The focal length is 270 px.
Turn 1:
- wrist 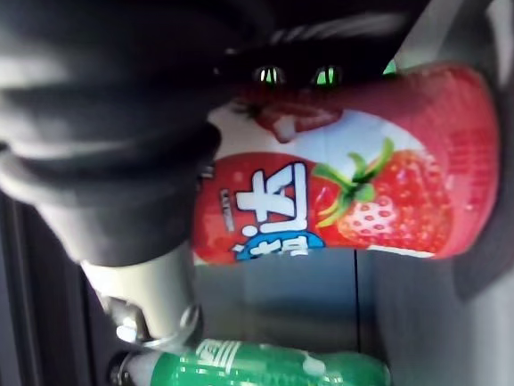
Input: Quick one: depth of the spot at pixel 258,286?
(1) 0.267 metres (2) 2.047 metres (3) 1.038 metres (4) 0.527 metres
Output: 1
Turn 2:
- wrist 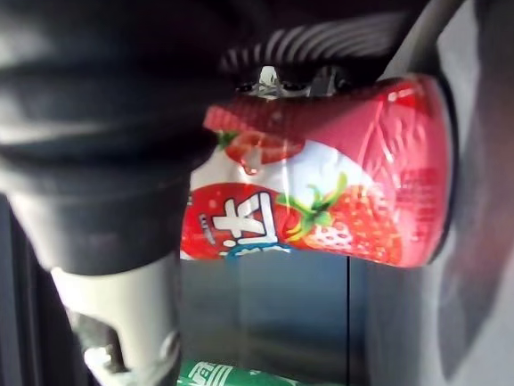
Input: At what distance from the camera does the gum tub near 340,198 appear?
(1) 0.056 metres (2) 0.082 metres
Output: 2
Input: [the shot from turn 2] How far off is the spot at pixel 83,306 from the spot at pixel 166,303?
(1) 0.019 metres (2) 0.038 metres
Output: 1
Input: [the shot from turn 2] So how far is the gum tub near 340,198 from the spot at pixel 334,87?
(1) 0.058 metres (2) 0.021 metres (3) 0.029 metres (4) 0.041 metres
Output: 4
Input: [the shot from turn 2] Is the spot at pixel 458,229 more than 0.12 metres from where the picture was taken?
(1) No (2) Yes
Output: 1
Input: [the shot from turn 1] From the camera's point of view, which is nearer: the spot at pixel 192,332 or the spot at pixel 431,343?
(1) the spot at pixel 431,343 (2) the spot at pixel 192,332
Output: 2
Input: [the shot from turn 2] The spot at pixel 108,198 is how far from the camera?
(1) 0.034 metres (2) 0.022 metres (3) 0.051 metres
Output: 3
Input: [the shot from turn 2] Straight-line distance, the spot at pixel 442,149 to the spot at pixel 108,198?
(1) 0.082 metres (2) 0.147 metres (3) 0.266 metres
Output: 1
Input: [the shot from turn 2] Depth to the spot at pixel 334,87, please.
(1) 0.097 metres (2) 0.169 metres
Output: 1
